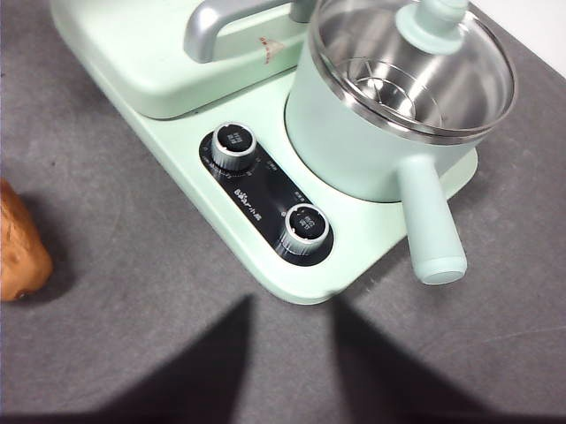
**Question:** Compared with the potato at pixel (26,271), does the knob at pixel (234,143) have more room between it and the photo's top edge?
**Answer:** no

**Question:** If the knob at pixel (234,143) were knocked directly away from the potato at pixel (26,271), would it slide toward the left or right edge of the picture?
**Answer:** right

